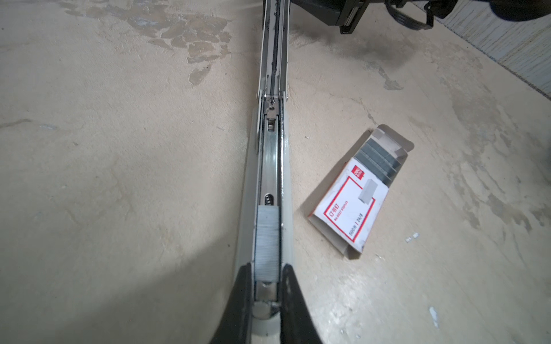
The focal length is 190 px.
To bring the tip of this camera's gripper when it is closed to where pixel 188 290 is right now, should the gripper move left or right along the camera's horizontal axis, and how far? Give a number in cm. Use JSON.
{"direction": "left", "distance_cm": 4.3}

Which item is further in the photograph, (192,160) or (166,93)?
(166,93)

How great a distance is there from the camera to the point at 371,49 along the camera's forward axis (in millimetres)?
290

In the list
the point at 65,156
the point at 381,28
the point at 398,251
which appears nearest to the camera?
the point at 65,156

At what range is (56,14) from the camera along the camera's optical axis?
0.601 ft

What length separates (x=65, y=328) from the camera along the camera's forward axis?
0.308 feet

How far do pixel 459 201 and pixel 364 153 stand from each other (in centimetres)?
10.8

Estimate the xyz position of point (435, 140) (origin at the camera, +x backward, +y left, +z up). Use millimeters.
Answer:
(-225, -200, 29)

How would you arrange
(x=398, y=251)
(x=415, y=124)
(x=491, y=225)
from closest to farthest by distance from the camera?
(x=398, y=251)
(x=491, y=225)
(x=415, y=124)

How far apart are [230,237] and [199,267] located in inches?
0.96

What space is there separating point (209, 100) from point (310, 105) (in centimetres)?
10.4

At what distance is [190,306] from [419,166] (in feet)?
0.769

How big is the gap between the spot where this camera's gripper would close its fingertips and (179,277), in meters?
0.053

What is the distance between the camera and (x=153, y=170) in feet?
0.450

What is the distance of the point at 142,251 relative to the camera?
0.114 meters

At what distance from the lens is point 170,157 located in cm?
14.4

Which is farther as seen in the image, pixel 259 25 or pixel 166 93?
pixel 259 25

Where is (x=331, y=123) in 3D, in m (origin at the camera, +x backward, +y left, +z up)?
(-0.199, -0.069, 0.041)

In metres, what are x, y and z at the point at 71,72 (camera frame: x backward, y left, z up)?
(-0.158, 0.159, 0.073)

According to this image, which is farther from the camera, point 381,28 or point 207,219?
point 381,28

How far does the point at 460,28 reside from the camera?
436 millimetres

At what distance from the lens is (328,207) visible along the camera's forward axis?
0.457 feet

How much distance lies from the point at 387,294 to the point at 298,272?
2.62 inches

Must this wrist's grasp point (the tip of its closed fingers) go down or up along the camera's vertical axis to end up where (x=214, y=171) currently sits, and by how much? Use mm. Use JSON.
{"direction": "up", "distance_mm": 47}

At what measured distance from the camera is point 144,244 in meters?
0.116

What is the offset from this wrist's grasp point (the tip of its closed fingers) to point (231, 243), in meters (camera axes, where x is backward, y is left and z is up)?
(-0.033, 0.021, 0.003)

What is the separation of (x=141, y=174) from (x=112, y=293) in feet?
0.218
